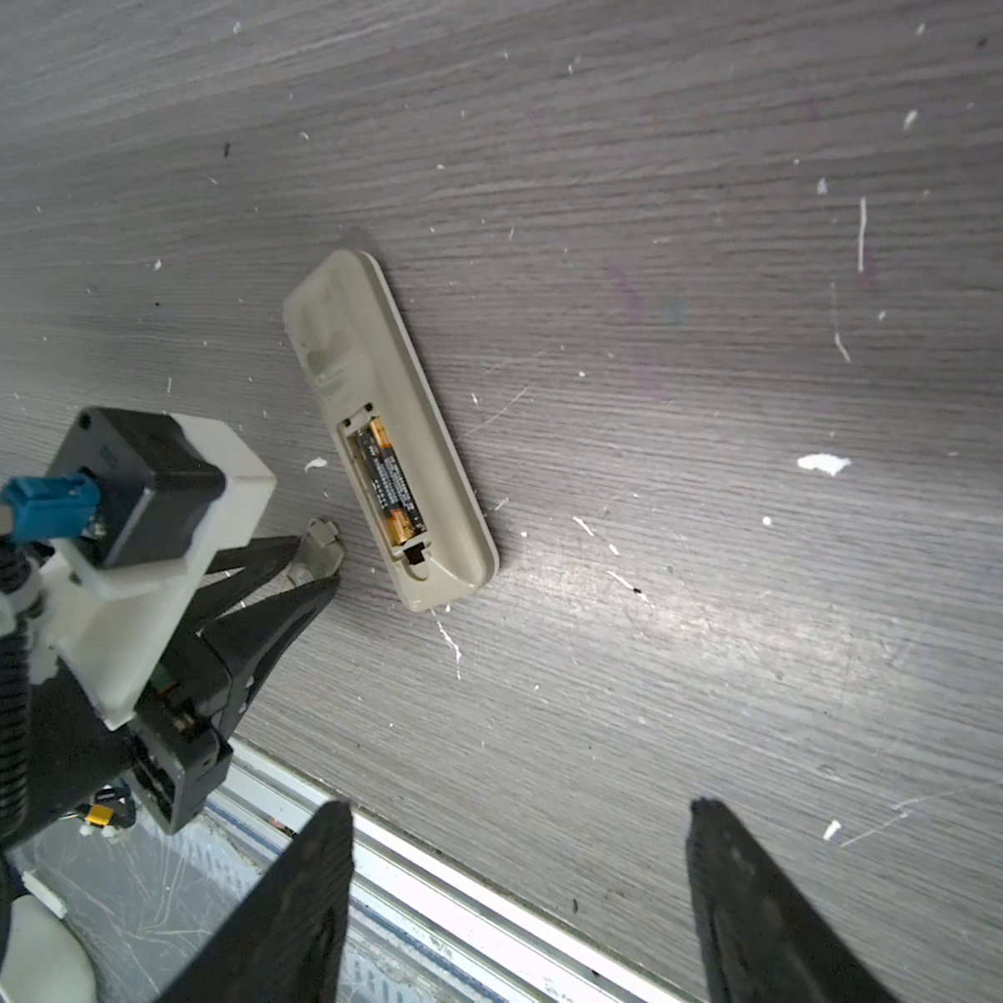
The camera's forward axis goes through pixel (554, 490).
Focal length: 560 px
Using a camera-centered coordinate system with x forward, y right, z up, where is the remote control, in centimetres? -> (21.3, -6.7, 5.7)
